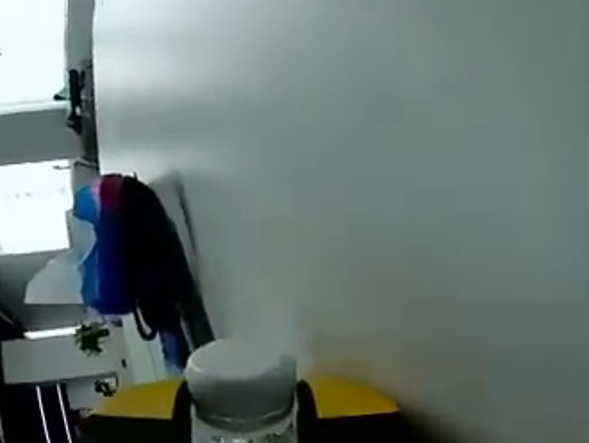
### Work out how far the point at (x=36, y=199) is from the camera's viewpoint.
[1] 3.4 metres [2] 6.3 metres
[1]

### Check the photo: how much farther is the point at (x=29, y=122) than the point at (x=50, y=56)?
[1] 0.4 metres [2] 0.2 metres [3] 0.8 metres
[1]

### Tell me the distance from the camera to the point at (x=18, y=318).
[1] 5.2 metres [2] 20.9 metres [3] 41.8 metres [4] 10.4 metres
[1]

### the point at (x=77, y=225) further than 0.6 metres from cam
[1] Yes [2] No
[2]

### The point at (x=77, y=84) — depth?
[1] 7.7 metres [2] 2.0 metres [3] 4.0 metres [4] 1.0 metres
[2]

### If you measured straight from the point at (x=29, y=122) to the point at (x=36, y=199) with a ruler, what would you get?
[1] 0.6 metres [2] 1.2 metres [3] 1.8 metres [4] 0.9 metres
[2]

